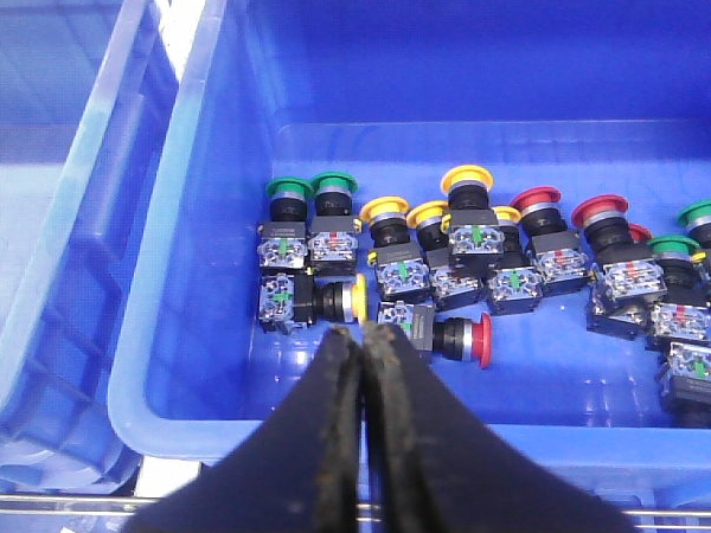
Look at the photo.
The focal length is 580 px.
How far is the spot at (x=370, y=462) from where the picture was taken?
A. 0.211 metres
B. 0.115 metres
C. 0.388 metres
B
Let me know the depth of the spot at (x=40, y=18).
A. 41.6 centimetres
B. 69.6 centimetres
A
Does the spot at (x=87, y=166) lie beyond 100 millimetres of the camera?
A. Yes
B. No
A
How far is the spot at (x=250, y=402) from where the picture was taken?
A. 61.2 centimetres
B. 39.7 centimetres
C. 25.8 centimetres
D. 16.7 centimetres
B
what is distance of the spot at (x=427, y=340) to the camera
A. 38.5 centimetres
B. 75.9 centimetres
A
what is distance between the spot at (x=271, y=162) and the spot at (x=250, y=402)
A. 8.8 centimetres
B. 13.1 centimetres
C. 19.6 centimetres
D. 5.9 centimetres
C
